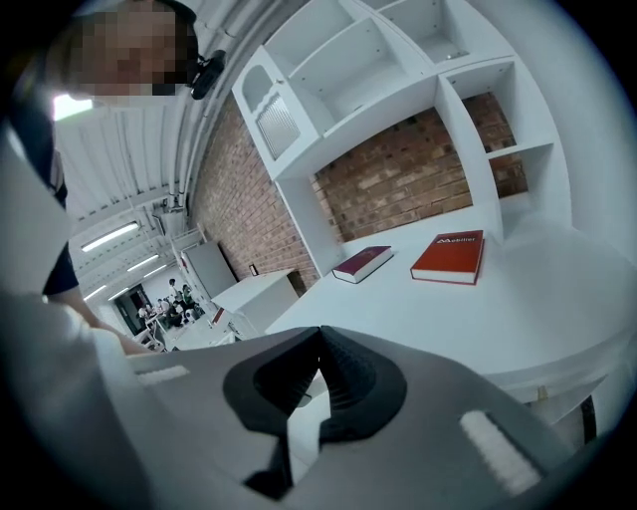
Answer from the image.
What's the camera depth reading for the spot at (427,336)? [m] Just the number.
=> 0.211
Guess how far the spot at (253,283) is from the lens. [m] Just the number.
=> 1.415
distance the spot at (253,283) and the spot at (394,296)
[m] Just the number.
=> 1.381
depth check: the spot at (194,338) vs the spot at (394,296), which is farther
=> spot at (194,338)
